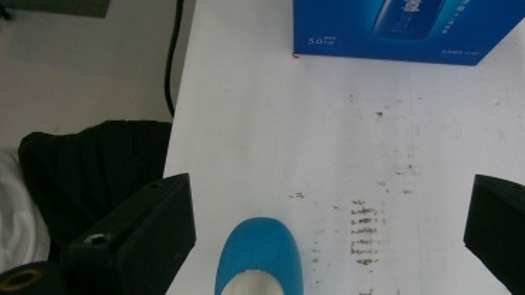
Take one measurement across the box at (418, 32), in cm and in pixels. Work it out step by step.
Actual size ≈ 24.3 cm
Edge pixels: (294, 32), (508, 32)
Size in pixels = 508 - 294 = 214 px
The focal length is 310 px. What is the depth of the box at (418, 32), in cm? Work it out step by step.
Distance from the camera = focal length · actual size / size in pixels = 310 · 24.3 / 214 = 35.2 cm
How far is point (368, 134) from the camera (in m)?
0.380
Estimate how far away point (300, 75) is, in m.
0.401
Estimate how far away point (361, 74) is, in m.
0.402
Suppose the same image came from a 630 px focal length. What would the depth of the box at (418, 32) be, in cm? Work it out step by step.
Distance from the camera = focal length · actual size / size in pixels = 630 · 24.3 / 214 = 71.5 cm
